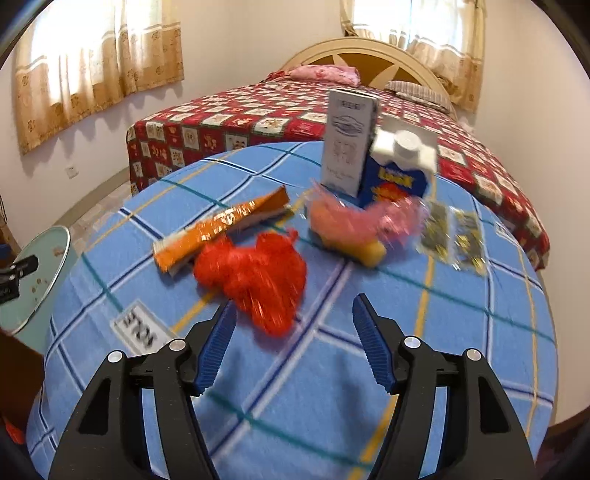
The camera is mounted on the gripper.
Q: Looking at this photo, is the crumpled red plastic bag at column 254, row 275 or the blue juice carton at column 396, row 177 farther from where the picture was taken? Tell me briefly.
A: I'd go with the blue juice carton.
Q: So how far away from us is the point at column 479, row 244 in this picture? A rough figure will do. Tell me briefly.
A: 21 centimetres, roughly.
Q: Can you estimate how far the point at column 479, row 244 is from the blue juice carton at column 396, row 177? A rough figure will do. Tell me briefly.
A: The distance is about 14 centimetres.
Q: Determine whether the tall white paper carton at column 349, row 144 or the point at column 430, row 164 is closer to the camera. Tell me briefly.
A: The point at column 430, row 164, it seems.
